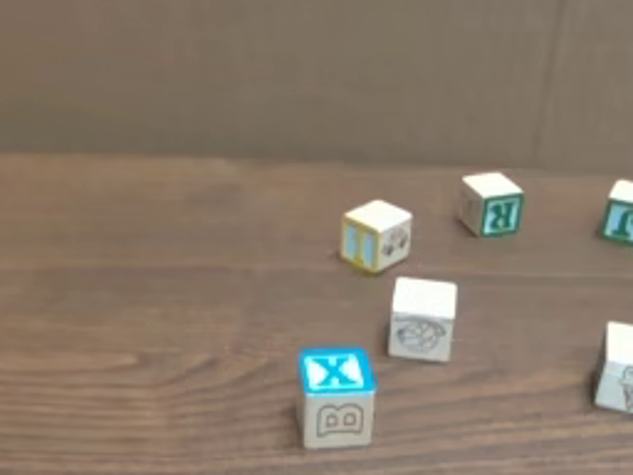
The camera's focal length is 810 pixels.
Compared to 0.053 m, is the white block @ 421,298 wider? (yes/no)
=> No
